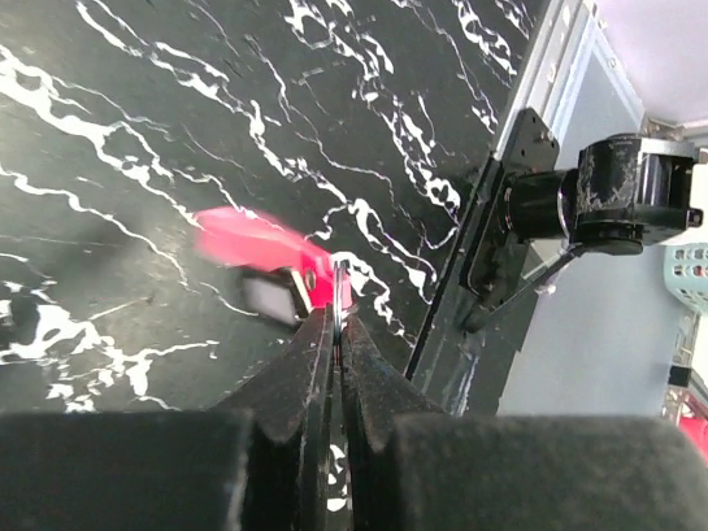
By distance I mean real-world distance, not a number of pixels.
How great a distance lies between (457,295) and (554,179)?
0.419 ft

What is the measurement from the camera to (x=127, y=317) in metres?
0.269

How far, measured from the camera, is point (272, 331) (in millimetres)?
326

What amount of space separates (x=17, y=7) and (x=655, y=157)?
1.317ft

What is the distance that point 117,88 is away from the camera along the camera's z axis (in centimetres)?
26.4

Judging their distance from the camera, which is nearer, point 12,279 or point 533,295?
point 12,279

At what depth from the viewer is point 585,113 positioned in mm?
583

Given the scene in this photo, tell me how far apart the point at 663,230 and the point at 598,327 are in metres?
0.271

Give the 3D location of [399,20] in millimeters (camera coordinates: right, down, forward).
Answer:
(36, -192, 396)

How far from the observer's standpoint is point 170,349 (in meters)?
0.284

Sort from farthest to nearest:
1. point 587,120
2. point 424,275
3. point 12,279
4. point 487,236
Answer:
1. point 587,120
2. point 487,236
3. point 424,275
4. point 12,279

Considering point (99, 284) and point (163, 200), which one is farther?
point (163, 200)

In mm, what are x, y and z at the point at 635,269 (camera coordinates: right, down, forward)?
(371, 5, 675)

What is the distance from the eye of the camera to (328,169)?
0.353 meters

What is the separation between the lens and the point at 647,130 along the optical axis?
0.696 m

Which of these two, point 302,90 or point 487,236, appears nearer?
point 302,90

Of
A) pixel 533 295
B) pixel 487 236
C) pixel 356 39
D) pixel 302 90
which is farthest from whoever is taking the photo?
pixel 533 295

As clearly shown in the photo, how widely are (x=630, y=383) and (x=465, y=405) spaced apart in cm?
34.2

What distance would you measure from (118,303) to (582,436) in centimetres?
27.1

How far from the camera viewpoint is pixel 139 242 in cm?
27.3

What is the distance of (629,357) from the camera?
2.175 feet

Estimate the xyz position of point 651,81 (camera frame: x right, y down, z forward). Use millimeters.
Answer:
(384, -238, 657)

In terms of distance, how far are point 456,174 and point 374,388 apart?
1.228 feet
